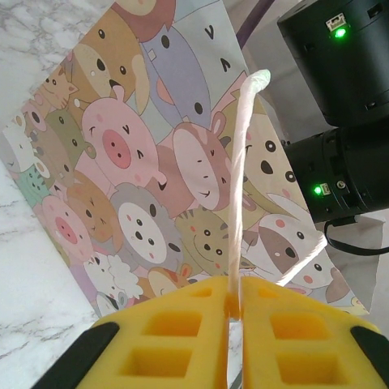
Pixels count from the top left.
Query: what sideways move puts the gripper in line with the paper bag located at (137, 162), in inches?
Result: Something like 2.4 in left.
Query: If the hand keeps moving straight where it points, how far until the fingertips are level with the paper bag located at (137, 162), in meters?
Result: About 0.110 m along the axis.
